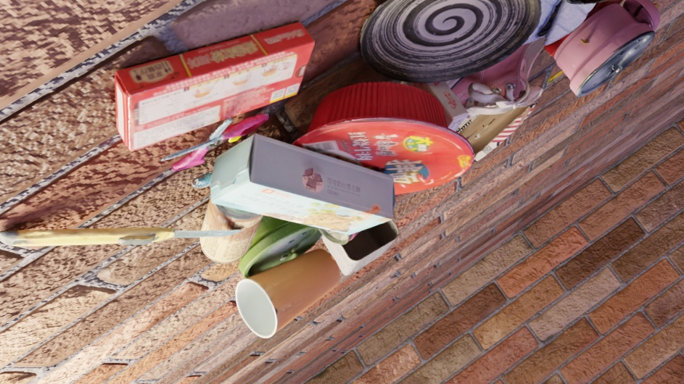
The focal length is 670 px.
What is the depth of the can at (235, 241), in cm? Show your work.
Endpoints: (235, 209), (220, 263)
Real span ≈ 6.1 cm
Apparent span = √((235 − 220)² + (263 − 209)²) = 56 px
Depth = focal length × real span / apparent span = 670 × 6.1 / 56 = 73.0 cm
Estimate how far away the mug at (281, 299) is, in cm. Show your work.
Endpoints: (242, 319), (328, 253)
Real span ≈ 14.1 cm
Apparent span = √((328 − 242)² + (319 − 253)²) = 108 px
Depth = focal length × real span / apparent span = 670 × 14.1 / 108 = 87.5 cm
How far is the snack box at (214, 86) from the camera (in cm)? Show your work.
Endpoints: (116, 112), (314, 47)
Real span ≈ 16.6 cm
Apparent span = √((314 − 116)² + (112 − 47)²) = 208 px
Depth = focal length × real span / apparent span = 670 × 16.6 / 208 = 53.5 cm
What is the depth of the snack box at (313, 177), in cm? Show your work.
Endpoints: (214, 164), (393, 206)
Real span ≈ 18.5 cm
Apparent span = √((393 − 214)² + (206 − 164)²) = 184 px
Depth = focal length × real span / apparent span = 670 × 18.5 / 184 = 67.4 cm
